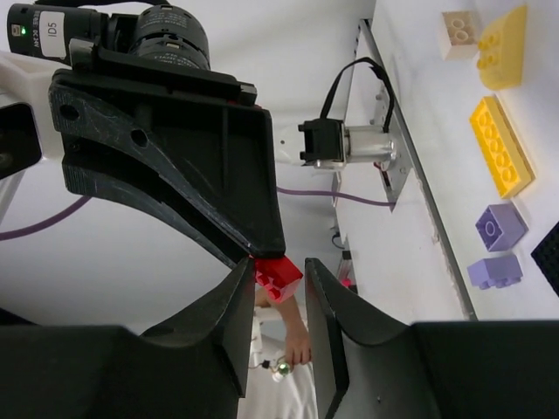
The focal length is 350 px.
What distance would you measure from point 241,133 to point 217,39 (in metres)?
0.73

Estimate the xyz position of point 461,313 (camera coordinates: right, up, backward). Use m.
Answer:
(0.207, -0.118, -0.402)

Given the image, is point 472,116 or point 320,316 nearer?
point 320,316

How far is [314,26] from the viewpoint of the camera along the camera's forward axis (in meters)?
0.78

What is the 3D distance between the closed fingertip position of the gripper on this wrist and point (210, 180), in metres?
0.05

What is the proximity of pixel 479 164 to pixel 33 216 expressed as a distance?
4.561 ft

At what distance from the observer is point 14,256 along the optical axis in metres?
1.41

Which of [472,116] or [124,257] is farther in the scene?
[124,257]

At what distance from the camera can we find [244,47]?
2.673ft

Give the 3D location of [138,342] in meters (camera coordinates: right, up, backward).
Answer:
(-0.015, -0.014, -0.036)

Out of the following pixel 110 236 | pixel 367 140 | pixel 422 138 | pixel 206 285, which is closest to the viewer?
pixel 422 138

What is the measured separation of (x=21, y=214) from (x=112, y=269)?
448 mm

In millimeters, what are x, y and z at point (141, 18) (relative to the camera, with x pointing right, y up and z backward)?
(-98, 132, -231)

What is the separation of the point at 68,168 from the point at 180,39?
0.341ft

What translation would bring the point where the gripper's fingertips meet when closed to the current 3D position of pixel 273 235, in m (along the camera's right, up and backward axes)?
(-0.002, 0.012, 0.003)

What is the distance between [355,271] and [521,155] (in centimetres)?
72.8

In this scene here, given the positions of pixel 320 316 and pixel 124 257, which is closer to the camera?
pixel 320 316

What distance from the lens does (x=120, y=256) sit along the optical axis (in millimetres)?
1455

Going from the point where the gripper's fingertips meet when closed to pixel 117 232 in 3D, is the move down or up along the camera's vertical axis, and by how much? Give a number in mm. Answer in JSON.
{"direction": "down", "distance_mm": 52}

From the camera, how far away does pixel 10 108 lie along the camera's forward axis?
0.17 metres

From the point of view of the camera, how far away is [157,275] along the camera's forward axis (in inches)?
62.83

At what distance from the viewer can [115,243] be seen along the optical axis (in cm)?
138.7

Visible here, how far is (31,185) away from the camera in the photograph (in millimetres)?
1088

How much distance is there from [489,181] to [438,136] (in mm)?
122

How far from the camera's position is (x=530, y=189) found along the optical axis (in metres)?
0.29

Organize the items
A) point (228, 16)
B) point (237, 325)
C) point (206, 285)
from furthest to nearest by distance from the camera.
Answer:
1. point (206, 285)
2. point (228, 16)
3. point (237, 325)

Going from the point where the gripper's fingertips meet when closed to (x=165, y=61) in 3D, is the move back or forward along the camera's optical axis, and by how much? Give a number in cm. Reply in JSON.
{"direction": "forward", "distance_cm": 3.8}
